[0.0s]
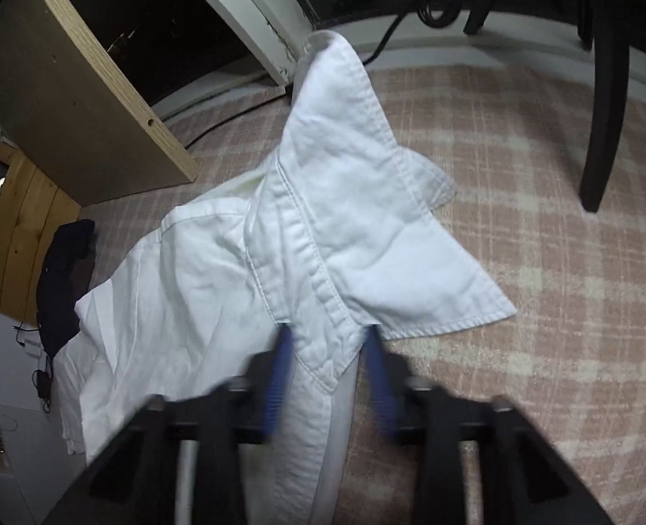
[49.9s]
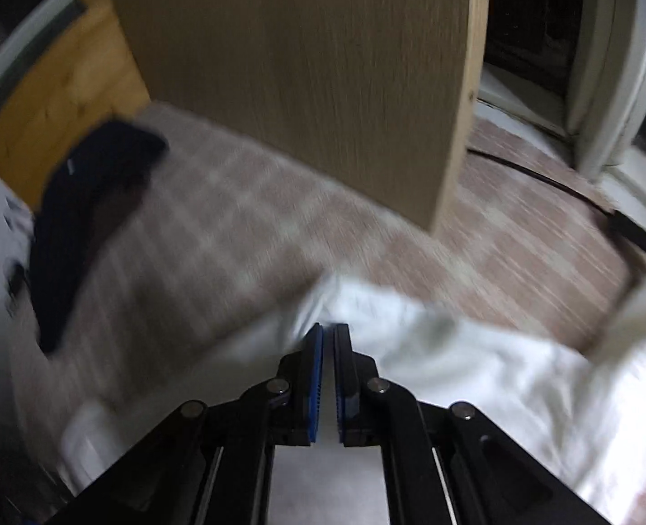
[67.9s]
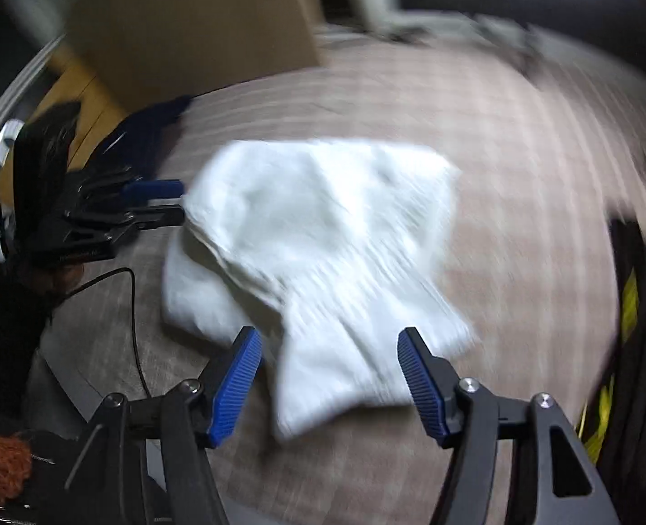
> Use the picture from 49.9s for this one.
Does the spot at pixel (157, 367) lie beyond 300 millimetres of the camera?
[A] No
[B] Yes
[A] No
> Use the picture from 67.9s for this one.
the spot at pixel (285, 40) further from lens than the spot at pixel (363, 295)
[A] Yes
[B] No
[A] Yes
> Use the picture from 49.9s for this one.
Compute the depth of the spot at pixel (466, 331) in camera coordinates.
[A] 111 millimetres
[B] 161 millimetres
[A] 111 millimetres
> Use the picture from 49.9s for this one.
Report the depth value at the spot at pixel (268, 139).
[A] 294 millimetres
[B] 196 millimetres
[B] 196 millimetres
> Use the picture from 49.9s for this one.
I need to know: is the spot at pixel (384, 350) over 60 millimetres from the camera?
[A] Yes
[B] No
[A] Yes
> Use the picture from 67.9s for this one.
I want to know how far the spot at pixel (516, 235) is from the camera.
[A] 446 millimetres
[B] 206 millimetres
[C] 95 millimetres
[B] 206 millimetres
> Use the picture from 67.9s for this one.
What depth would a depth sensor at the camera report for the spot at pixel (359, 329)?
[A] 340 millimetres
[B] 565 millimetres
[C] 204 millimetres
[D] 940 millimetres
[C] 204 millimetres
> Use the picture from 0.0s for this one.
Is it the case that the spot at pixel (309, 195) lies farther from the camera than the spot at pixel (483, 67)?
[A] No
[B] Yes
[A] No
